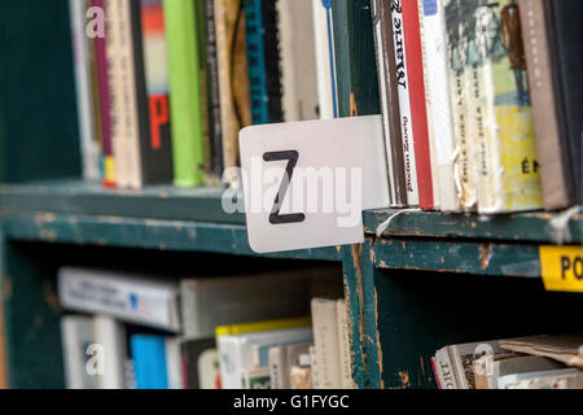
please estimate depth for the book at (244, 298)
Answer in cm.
The range from the camera to the book at (244, 298) is 175.2 cm.
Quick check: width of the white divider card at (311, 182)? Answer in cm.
The breadth of the white divider card at (311, 182) is about 13.3 cm.
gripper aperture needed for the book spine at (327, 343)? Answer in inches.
The real width of the book spine at (327, 343) is roughly 0.8 in.
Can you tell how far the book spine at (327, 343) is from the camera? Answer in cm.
The book spine at (327, 343) appears at a camera distance of 150.7 cm.
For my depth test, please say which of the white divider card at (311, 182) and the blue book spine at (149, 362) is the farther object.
Between the white divider card at (311, 182) and the blue book spine at (149, 362), the more distant from the lens is the blue book spine.
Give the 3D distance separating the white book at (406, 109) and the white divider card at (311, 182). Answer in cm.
The distance separating the white book at (406, 109) and the white divider card at (311, 182) is roughly 10.3 cm.
